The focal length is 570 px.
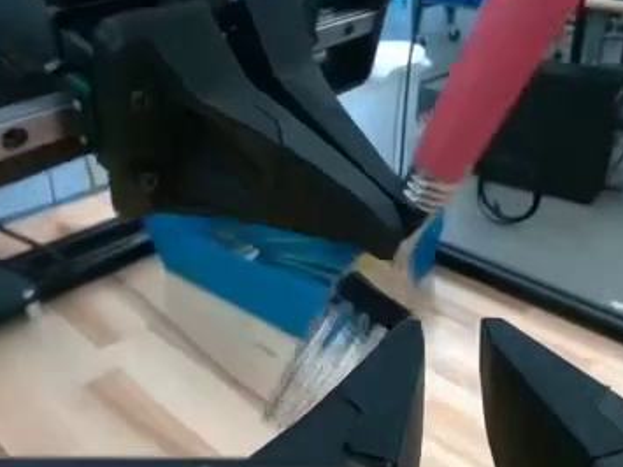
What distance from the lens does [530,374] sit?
0.076 metres

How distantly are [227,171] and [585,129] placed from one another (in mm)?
2452

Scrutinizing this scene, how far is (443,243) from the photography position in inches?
23.30

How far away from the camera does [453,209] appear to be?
2.437m

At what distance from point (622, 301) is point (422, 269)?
5.195 feet

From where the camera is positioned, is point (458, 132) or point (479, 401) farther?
point (479, 401)

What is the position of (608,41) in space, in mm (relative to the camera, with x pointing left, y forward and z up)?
(-1543, 2769, 1006)

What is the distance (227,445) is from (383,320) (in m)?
0.299

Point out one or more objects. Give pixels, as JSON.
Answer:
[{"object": "tines", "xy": [316, 355]}]

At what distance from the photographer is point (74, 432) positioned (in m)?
0.437

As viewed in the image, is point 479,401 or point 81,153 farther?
point 479,401

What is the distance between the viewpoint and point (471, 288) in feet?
1.800

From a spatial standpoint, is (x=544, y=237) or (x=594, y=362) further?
(x=544, y=237)

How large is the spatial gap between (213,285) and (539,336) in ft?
1.009

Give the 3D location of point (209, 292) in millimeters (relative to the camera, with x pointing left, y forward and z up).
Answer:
(95, 577, -58)

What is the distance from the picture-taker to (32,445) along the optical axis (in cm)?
43.2

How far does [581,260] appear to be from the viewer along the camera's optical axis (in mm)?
2038

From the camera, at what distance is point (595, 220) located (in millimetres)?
2289
